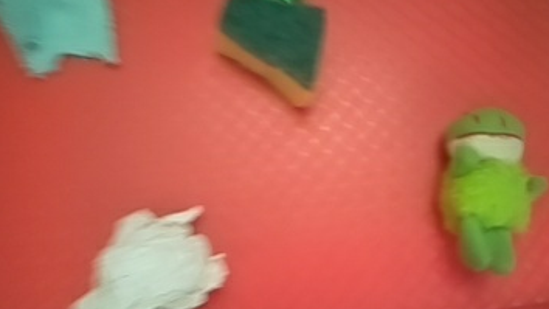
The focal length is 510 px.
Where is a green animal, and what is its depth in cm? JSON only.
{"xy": [489, 190], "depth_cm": 22.0}
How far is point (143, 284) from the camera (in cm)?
21.9
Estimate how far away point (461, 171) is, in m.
0.227
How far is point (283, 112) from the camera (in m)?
0.252
